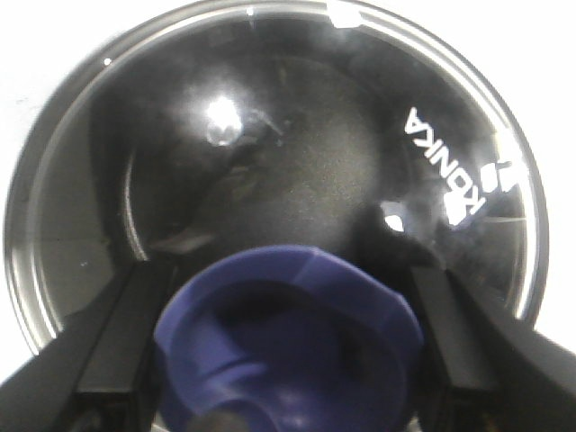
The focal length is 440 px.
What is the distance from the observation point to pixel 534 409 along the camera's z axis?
73 millimetres

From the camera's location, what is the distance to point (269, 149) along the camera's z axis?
0.19 metres

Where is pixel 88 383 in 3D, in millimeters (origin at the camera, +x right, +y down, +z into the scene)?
(-34, 32, 76)

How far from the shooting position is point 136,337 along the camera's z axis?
87 millimetres

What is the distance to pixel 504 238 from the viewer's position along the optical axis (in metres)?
0.15

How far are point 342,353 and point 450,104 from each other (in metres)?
0.09

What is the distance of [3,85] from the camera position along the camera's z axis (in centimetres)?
21.1

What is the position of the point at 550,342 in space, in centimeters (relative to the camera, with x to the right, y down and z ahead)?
(4.8, 2.6, 8.2)

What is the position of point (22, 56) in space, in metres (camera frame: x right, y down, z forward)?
(-0.124, -0.066, 0.208)

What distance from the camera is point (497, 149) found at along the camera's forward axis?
0.15 meters

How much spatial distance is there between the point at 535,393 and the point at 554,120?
0.19m

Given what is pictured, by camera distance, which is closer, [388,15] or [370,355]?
[370,355]

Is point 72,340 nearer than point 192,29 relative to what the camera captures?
Yes

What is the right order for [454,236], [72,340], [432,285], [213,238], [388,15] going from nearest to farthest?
[72,340] → [432,285] → [388,15] → [454,236] → [213,238]

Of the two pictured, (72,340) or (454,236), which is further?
(454,236)

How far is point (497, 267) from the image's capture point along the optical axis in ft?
0.51

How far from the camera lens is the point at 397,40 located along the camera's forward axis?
0.14 meters

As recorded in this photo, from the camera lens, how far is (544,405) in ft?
0.23

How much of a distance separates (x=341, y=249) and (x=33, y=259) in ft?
0.40

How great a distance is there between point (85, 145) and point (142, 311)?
0.09 meters

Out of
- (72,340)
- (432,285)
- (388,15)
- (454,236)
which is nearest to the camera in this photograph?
(72,340)

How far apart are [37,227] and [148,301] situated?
72mm

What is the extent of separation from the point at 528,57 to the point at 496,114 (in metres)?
0.10
